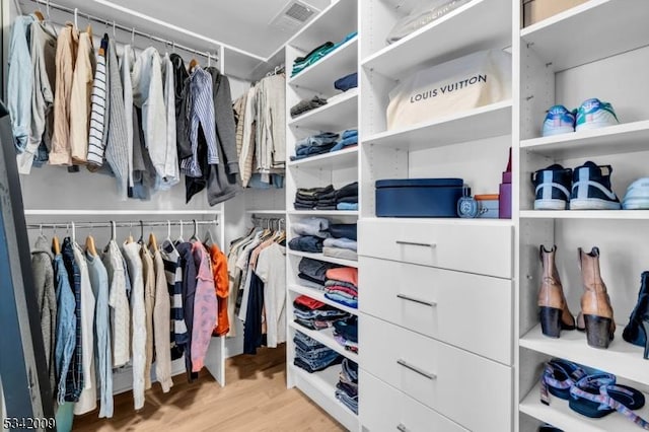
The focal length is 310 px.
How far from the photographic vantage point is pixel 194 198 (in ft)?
7.61

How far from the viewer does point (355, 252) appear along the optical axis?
152cm

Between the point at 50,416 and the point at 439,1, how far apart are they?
214 cm

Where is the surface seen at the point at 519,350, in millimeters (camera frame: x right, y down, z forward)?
(585, 402, 919)

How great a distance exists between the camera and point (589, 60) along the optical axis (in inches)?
40.4

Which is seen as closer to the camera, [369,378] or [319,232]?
[369,378]

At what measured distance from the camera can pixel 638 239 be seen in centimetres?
95

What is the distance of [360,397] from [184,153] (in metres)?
1.57

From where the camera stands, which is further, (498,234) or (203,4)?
(203,4)

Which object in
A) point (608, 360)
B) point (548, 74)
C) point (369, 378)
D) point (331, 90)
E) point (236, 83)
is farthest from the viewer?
point (236, 83)

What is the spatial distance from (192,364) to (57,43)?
1751mm

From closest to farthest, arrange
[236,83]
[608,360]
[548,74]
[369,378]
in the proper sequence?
[608,360] → [548,74] → [369,378] → [236,83]

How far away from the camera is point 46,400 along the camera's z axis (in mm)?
1102

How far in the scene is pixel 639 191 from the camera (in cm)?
76

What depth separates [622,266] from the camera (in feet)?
3.22

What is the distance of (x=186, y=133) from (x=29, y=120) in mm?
658

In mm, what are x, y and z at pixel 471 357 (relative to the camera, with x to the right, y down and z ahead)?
(479, 462, 1003)

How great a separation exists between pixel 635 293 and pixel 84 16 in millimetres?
2701

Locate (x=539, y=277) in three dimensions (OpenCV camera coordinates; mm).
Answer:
(721, 205, 1027)

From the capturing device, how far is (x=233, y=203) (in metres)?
2.50

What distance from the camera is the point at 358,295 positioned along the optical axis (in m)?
1.42

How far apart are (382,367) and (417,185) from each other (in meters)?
0.78

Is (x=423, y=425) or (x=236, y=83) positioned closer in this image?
(x=423, y=425)
